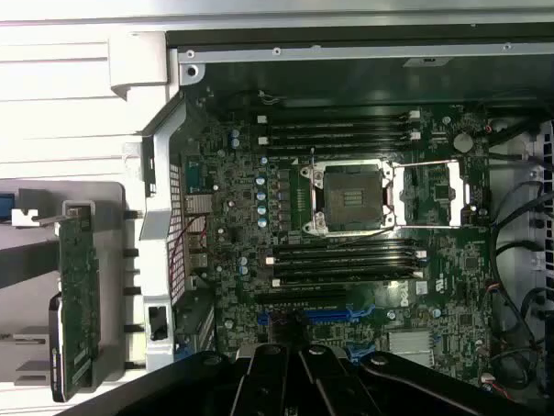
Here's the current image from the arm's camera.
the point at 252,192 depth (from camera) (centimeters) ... 35.8
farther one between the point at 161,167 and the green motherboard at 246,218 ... green motherboard at 246,218
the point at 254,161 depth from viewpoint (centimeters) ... 35.8
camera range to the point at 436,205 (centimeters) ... 36.5
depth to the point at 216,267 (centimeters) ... 35.7
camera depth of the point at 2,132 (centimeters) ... 36.7
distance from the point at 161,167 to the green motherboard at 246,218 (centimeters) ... 14.7
